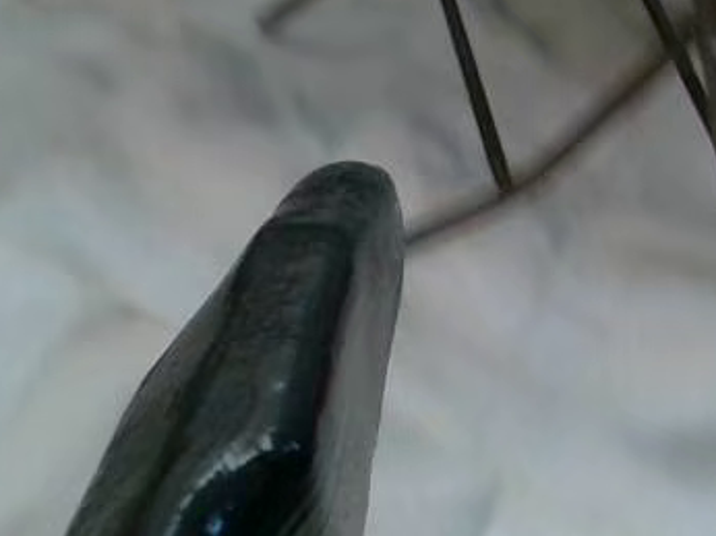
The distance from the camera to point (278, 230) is 72 millimeters.
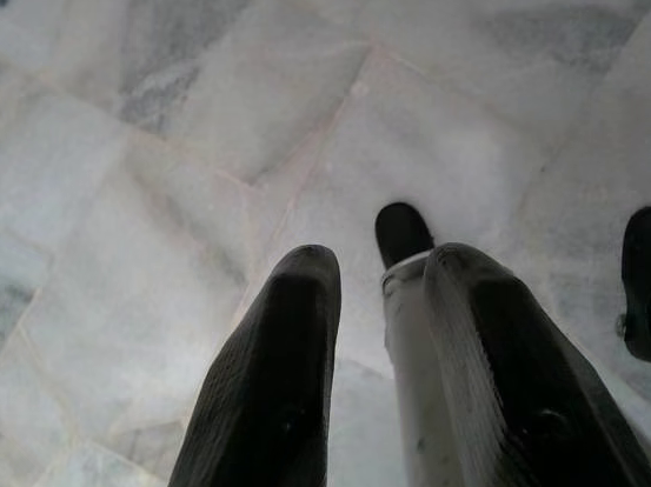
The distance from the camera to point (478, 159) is 621 millimeters.
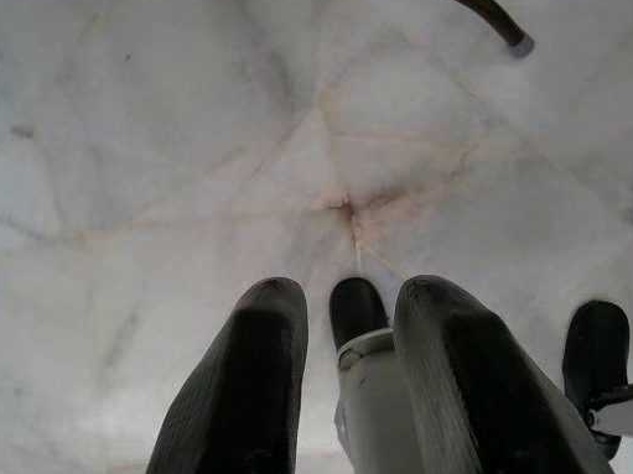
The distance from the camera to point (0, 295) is 691 millimeters.
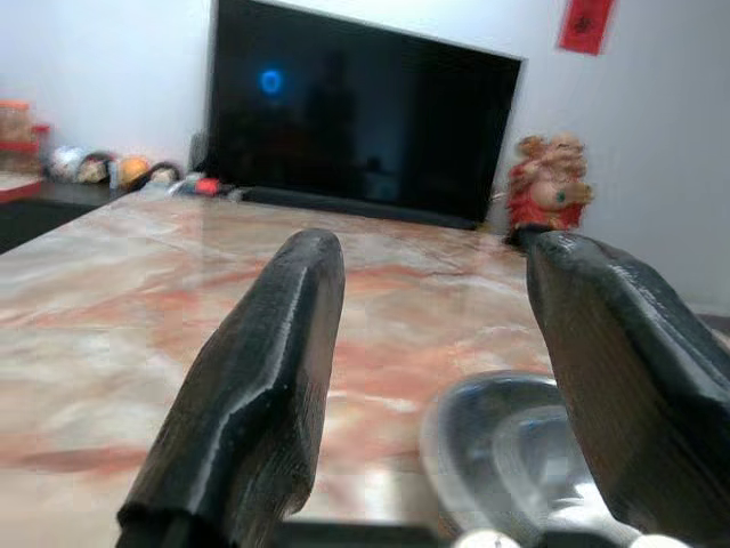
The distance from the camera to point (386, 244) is 766 millimeters.
